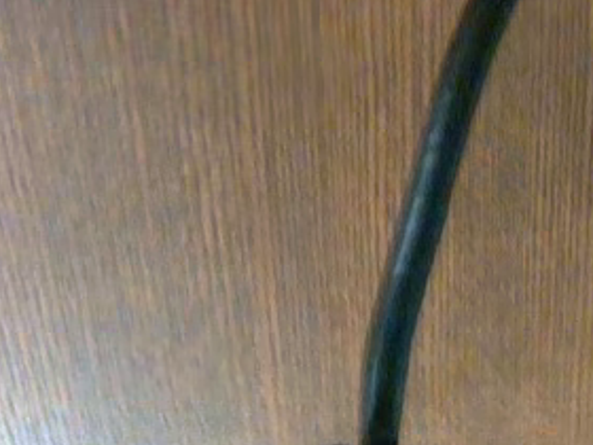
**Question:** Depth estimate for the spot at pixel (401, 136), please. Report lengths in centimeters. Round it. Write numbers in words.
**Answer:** seventeen centimetres

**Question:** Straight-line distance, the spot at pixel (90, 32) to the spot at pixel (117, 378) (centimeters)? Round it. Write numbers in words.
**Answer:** nine centimetres

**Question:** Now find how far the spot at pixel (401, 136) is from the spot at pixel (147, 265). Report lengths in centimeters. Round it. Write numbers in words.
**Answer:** seven centimetres

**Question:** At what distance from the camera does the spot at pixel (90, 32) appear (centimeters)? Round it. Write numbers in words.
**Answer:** seventeen centimetres

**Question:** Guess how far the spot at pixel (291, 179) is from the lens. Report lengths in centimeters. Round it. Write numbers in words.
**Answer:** eighteen centimetres

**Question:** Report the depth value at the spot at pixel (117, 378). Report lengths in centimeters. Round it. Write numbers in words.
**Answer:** nineteen centimetres

